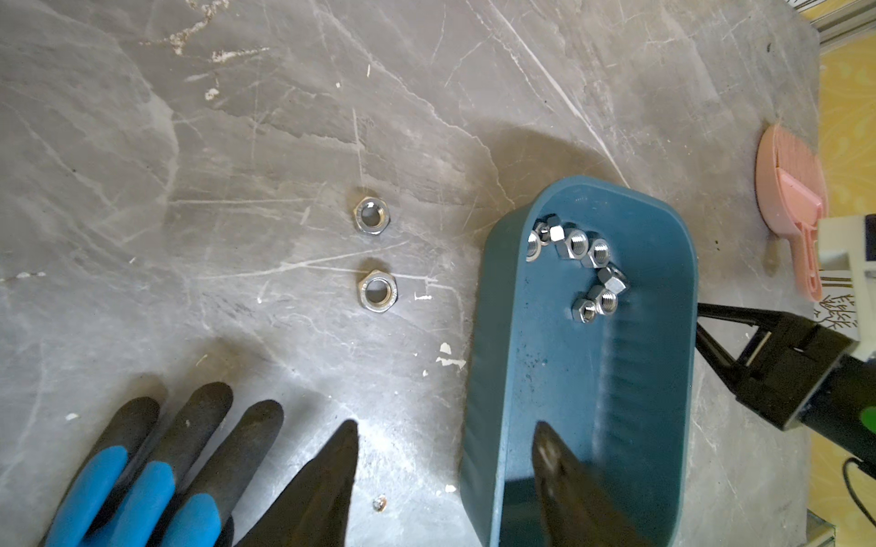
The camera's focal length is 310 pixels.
**Question:** tcp to the small nut seen at column 612, row 278 along the approach axis, how far
No need to be exact.
**Answer:** 0.16 m

**Question:** tcp to the shallow teal plastic storage box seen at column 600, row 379 along the approach axis, how far
No need to be exact.
**Answer:** 0.14 m

**Question:** Lateral offset direction of the shallow teal plastic storage box relative to the TCP: left or right?
**Answer:** right

**Question:** Tell me whether the small nut seen at column 612, row 278 is left or right of the end effector.
**Answer:** right

